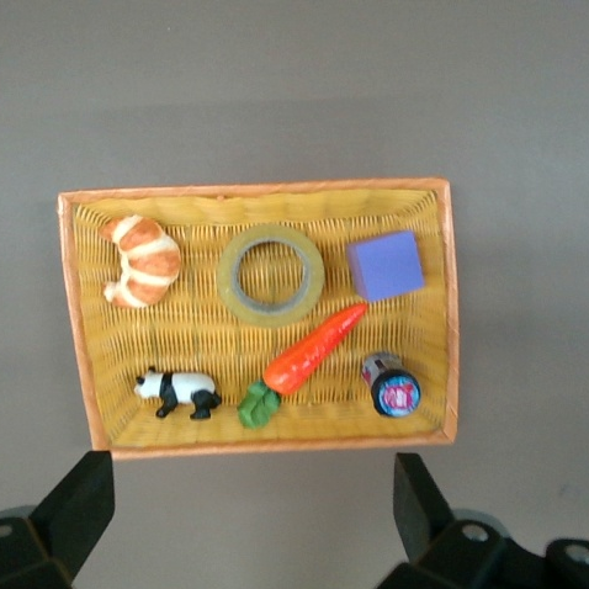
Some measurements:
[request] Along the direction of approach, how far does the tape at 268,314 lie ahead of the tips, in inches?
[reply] approx. 13.7 in
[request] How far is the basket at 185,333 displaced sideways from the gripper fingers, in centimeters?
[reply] 10.4 cm to the left
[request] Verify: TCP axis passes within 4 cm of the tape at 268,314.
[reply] yep
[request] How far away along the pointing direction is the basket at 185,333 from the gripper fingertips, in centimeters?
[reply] approx. 39.1 cm
